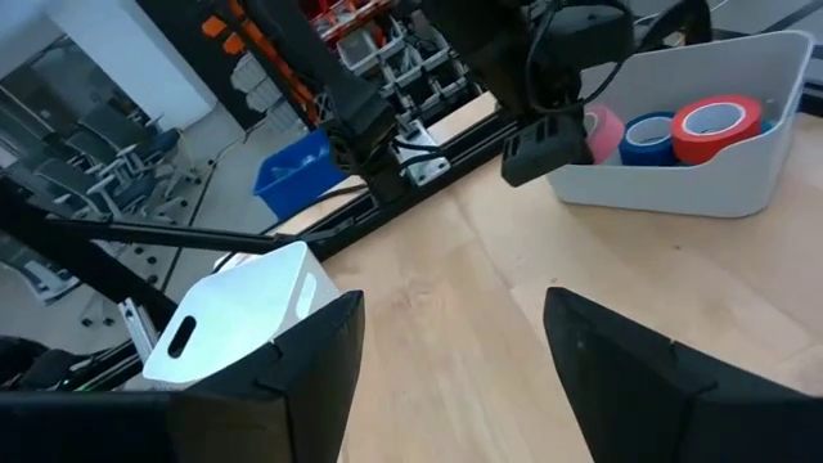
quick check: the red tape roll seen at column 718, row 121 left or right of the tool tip Right!
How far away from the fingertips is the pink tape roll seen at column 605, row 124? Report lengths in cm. The fingertips are 34 centimetres from the pink tape roll seen at column 605, row 124.
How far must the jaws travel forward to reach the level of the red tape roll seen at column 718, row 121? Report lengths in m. Roughly 0.27 metres.
